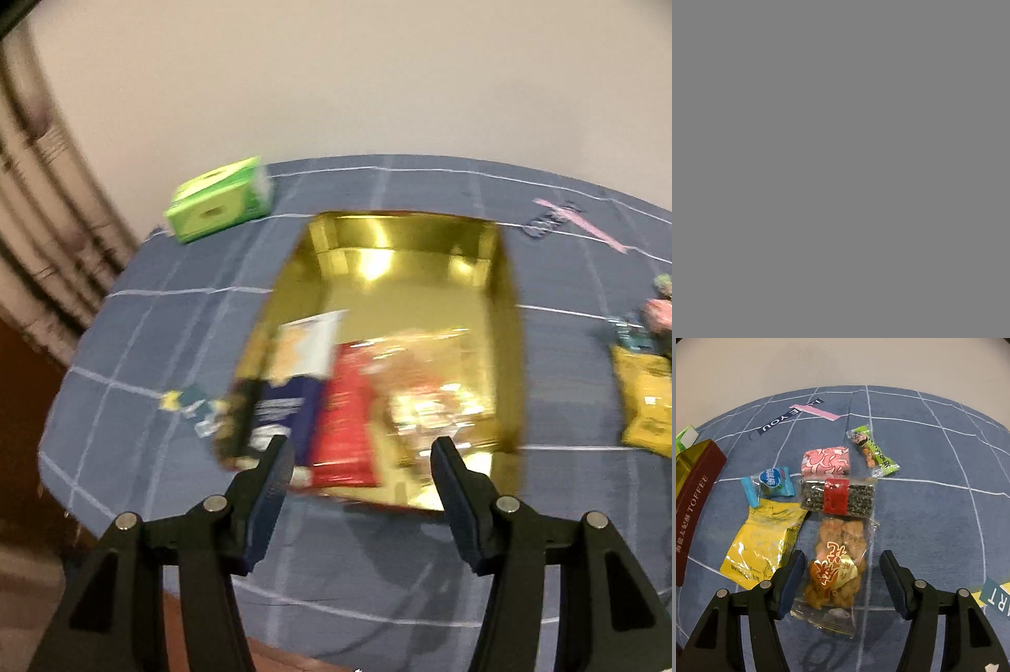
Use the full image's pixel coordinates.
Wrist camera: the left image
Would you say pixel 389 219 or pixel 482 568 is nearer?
pixel 482 568

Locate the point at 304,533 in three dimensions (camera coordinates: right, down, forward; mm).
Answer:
(-23, 128, 177)

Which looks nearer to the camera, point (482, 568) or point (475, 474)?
point (482, 568)

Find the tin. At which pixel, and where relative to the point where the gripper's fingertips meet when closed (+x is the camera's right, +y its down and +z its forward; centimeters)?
[408, 248], offset (6.0, -12.9, 17.0)

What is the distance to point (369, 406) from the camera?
20.9cm

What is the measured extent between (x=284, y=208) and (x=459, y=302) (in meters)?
0.261

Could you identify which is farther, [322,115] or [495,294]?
[322,115]

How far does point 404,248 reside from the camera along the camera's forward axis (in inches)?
11.79

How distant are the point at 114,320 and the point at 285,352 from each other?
0.949 ft

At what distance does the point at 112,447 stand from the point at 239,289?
0.210m

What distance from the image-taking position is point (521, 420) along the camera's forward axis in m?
0.147

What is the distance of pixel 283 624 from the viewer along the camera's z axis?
0.461 ft

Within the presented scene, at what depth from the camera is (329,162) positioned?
45.5 cm

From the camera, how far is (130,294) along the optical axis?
371 millimetres

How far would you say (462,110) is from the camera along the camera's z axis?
348 millimetres

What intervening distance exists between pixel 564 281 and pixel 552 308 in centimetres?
4.4

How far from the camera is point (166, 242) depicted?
0.423 m

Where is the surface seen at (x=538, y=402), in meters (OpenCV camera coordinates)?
(0.149, 0.047, 0.195)
